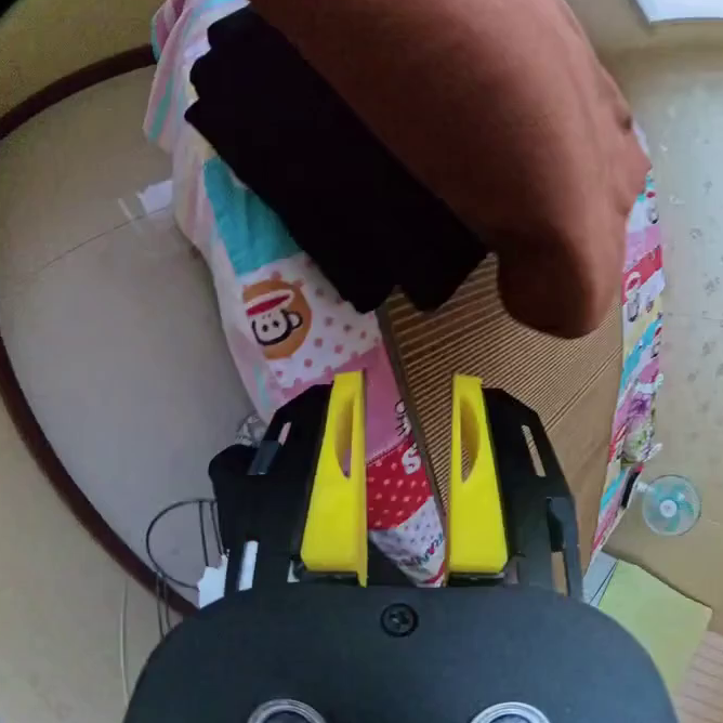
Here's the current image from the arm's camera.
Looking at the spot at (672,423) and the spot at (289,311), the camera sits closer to the spot at (289,311).
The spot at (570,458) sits 59.7 cm from the camera.
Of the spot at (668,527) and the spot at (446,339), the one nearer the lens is the spot at (446,339).
